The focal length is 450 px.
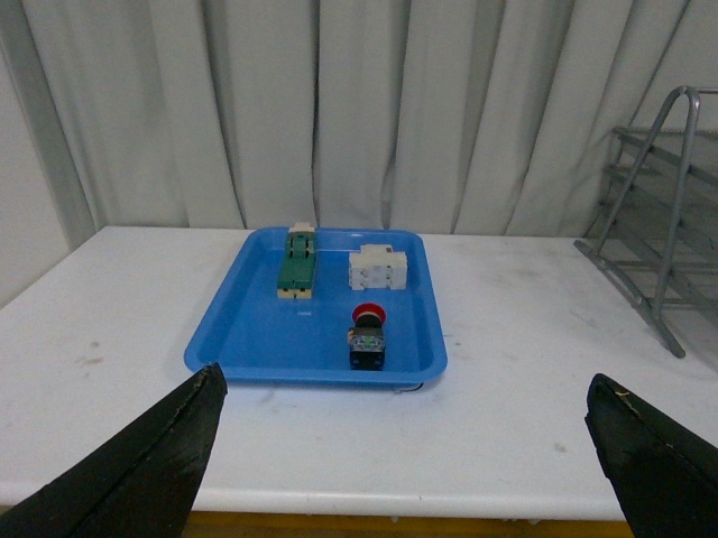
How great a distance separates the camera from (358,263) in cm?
58.2

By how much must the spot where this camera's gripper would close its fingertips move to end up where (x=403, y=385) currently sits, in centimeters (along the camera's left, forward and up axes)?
(-3.4, 32.6, -8.3)

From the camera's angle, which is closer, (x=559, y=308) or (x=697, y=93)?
(x=697, y=93)

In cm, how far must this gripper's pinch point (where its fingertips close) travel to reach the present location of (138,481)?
5.5

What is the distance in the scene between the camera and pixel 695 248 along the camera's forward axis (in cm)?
48.7

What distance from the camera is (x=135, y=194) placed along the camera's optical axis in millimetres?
706

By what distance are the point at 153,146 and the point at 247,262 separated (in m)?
0.238

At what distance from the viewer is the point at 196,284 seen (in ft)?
1.994

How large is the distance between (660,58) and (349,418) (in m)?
0.601

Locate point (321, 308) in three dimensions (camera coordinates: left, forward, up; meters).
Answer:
(0.047, 0.561, -0.041)

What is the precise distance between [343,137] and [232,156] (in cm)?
17.2

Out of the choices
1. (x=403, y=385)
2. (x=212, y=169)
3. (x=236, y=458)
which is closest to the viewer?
(x=236, y=458)

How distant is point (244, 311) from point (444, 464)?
0.989 ft

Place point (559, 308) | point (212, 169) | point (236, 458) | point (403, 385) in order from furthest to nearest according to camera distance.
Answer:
1. point (212, 169)
2. point (559, 308)
3. point (403, 385)
4. point (236, 458)

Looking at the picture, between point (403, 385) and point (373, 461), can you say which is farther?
point (403, 385)

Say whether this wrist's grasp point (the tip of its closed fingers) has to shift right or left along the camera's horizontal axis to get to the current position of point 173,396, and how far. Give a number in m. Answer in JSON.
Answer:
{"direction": "left", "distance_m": 0.044}

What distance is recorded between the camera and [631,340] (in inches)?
20.57

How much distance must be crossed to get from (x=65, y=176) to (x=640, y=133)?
2.723 feet

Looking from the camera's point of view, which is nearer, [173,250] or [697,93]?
[697,93]

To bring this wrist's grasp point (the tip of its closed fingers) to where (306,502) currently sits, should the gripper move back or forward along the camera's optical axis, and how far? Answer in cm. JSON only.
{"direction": "forward", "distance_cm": 24.5}

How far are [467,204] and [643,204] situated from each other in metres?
0.239

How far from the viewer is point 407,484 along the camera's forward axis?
0.358m

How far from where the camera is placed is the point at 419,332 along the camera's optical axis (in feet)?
1.674

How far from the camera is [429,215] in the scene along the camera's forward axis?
2.359 ft

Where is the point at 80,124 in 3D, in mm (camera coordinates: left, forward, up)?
(403, 642, 218)

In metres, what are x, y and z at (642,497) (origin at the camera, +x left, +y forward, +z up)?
(-0.052, 0.082, -0.041)

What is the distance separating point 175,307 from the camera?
56.2 centimetres
